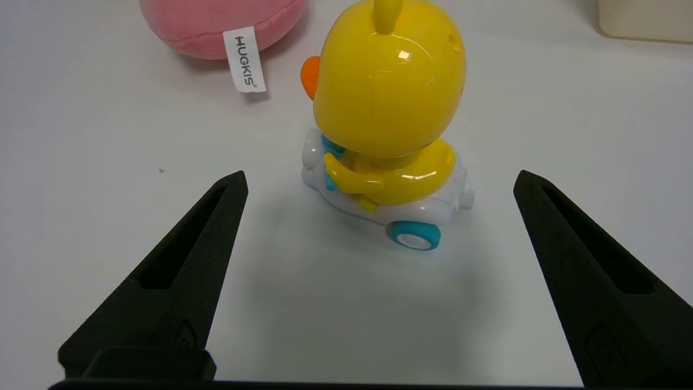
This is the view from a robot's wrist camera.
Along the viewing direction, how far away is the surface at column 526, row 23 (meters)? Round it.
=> Estimated at 0.26 m.
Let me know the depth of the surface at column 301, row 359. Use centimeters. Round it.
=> I'd say 17 cm.
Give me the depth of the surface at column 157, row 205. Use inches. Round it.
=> It's 9 in away.
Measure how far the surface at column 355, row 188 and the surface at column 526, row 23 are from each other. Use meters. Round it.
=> The distance is about 0.21 m.
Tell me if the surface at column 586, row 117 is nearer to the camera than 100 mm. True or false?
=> False.
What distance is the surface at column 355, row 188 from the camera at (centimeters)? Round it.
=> The surface at column 355, row 188 sits about 16 cm away.
